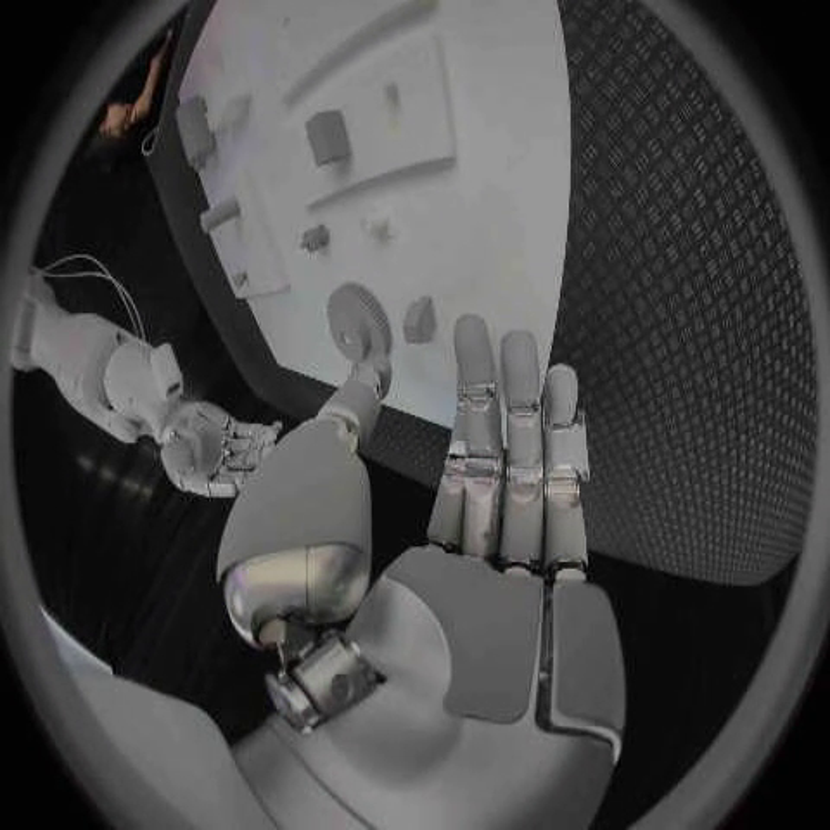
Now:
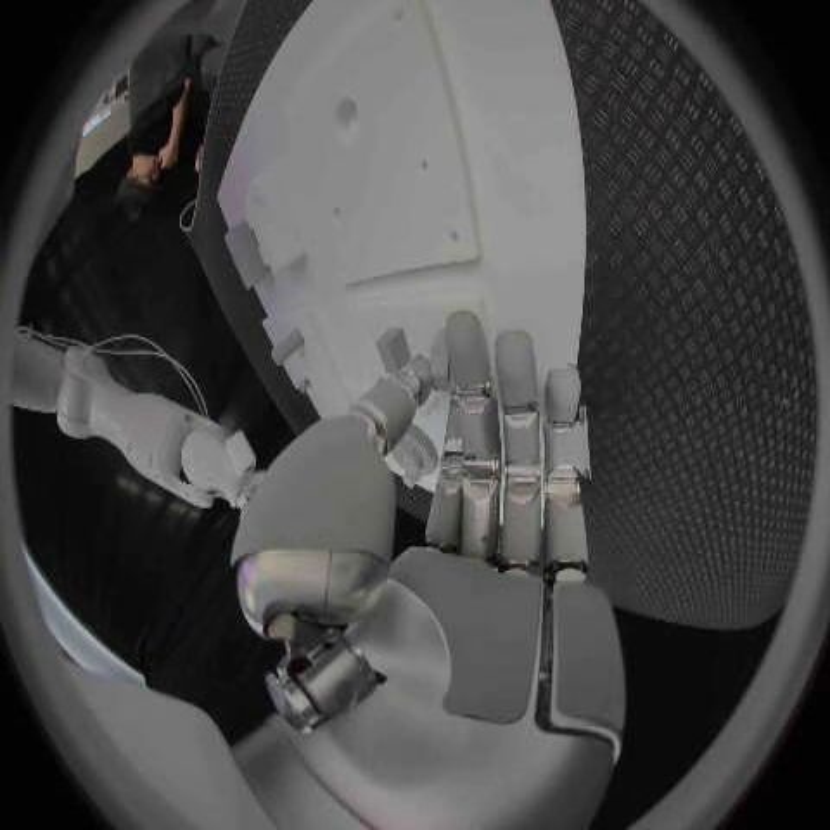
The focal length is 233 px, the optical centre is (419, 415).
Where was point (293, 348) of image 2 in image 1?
[227, 215]
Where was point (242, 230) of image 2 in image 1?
[193, 103]
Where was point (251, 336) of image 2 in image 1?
[201, 261]
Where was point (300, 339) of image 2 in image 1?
[236, 208]
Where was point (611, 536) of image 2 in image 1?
[627, 436]
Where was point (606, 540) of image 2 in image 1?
[619, 444]
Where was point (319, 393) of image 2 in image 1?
[257, 288]
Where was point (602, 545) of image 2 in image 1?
[614, 455]
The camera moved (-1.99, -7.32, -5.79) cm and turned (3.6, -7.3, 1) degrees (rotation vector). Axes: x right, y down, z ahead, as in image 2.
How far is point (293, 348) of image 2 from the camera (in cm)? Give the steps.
In image 1: (227, 215)
Lens distortion: too large to triangulate
Depth ≈ 22.4 cm
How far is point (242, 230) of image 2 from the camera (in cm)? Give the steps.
In image 1: (193, 103)
Lens distortion: too large to triangulate
Depth ≈ 17.5 cm
